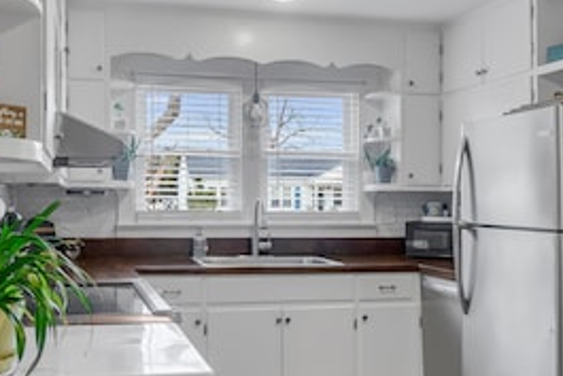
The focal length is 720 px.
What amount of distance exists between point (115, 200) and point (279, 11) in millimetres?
1481

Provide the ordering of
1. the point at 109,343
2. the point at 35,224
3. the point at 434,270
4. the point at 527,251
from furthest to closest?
1. the point at 434,270
2. the point at 527,251
3. the point at 109,343
4. the point at 35,224

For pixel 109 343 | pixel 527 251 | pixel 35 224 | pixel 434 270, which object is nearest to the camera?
pixel 35 224

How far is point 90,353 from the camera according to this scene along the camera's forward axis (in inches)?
67.5

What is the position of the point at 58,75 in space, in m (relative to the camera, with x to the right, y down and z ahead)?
(-0.83, -0.42, 2.60)

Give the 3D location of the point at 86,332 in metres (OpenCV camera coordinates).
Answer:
(-0.54, 0.40, 1.96)

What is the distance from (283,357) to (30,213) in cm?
164

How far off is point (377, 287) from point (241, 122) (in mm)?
1335

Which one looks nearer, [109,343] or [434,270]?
[109,343]

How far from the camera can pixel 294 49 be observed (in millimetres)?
4323

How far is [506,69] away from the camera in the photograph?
3.88 metres

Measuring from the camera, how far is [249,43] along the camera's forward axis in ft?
13.9

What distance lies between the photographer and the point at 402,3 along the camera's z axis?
4069 mm

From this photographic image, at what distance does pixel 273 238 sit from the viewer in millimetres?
4434

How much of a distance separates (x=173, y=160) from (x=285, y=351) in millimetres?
1350

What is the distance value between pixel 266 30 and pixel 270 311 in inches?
65.3

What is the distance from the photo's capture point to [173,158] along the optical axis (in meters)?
4.36

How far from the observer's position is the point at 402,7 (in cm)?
416

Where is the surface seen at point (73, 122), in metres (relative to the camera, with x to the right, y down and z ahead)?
(-0.70, -0.22, 2.36)

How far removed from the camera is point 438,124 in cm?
454

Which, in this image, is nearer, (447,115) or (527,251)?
(527,251)

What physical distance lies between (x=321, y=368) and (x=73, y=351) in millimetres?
2364

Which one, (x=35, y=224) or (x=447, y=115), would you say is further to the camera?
(x=447, y=115)
